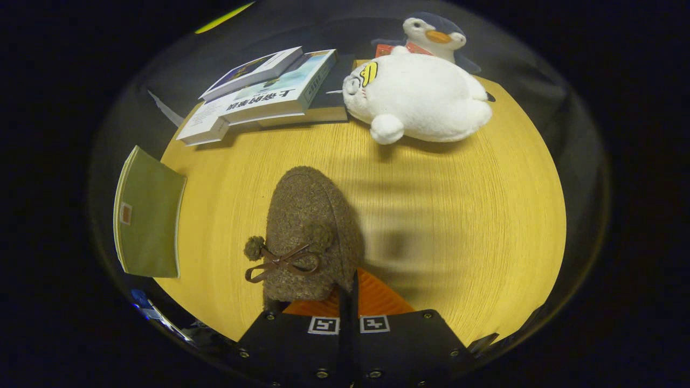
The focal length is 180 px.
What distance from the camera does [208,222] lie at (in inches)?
9.10

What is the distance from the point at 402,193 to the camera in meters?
0.20

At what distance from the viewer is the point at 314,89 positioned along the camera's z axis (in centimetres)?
21.7

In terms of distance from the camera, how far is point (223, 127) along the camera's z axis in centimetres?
23.3

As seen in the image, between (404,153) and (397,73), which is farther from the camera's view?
(404,153)

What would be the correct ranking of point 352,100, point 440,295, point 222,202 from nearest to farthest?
point 440,295
point 352,100
point 222,202

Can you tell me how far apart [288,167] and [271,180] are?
0.106 ft

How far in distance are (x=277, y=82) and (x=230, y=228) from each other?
11.09 inches

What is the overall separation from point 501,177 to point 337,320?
0.932 feet

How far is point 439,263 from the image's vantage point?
0.555 feet

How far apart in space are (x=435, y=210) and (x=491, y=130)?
0.748ft

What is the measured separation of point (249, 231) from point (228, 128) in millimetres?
227

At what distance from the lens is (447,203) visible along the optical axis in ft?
0.63

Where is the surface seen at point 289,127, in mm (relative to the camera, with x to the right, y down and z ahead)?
(-106, -146, 268)

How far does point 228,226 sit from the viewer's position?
22.3 centimetres

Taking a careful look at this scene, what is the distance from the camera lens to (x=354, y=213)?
0.20 meters

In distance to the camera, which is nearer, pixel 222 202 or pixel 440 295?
pixel 440 295

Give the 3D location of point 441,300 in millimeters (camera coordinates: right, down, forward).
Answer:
(103, 130, 152)

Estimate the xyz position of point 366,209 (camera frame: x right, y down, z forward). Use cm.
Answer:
(1.8, 1.2, 20.3)

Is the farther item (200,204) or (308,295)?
(200,204)

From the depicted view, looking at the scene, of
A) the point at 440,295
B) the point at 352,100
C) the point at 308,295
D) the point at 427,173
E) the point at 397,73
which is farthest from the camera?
the point at 427,173

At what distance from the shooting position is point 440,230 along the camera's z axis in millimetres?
182

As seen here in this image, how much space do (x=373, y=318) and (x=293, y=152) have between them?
255mm
